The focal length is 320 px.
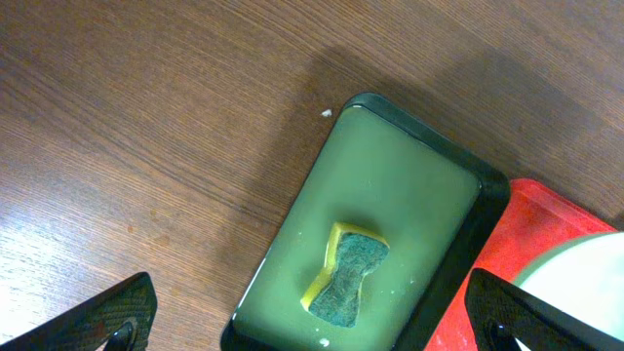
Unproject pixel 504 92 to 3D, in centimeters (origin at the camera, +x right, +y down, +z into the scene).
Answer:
(20.3, -8.9, 33.4)

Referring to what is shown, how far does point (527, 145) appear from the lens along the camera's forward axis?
0.345 m

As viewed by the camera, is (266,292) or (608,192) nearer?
(266,292)

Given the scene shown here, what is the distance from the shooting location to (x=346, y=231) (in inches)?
11.84

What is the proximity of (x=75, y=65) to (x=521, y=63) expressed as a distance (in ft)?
1.416

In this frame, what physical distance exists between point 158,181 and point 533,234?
0.403m

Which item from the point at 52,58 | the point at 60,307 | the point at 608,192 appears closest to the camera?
the point at 52,58

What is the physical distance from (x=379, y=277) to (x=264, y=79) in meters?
0.230

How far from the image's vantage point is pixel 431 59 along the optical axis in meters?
0.318

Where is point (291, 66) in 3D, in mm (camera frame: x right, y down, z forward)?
(-21, -103, 298)

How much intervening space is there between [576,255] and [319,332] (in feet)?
1.010

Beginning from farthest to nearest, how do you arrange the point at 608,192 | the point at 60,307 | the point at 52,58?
the point at 608,192, the point at 60,307, the point at 52,58

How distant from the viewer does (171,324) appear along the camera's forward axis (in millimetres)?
308

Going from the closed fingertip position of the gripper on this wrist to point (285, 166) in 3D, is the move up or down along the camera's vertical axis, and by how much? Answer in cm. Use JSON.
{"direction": "up", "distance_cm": 4.3}

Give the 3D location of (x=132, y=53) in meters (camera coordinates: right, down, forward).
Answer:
(-0.159, -0.108, 0.276)

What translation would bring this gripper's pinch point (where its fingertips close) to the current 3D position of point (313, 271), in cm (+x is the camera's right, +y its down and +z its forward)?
(0.1, 6.2, 22.4)

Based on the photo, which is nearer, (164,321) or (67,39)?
(67,39)

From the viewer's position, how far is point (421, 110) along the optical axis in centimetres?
32.2

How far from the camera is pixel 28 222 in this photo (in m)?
0.278

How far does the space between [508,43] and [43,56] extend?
1.443 feet

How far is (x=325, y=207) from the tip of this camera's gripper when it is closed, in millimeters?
218

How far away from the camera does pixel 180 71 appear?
284 millimetres

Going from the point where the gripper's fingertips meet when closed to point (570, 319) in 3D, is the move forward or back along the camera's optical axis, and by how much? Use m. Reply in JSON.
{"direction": "back", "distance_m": 0.031}

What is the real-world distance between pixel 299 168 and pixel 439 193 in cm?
14.9

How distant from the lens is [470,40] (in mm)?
322

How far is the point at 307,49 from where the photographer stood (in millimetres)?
298

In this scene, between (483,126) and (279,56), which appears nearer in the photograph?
(279,56)
